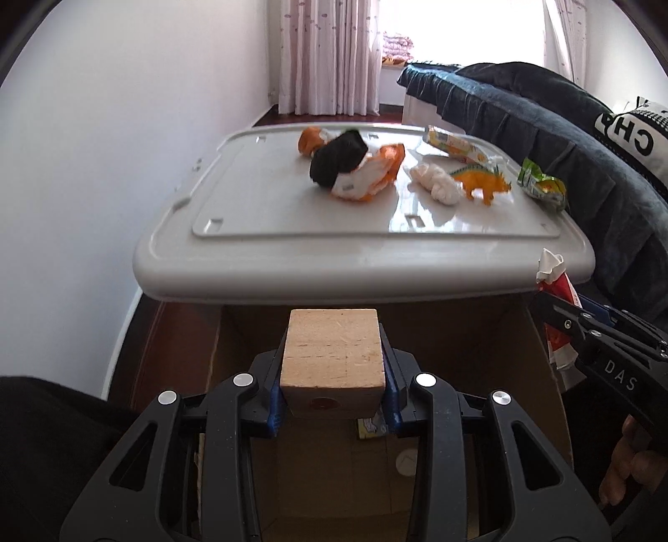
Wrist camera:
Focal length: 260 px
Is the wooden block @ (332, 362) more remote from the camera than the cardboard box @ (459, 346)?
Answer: no
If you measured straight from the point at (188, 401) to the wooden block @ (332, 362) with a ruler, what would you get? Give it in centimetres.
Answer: roughly 5.4 cm
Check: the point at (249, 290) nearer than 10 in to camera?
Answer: yes
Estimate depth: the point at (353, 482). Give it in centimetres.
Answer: Estimated at 34.2 cm.
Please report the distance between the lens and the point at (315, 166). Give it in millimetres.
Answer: That's 287 mm.
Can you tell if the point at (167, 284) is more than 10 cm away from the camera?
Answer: yes
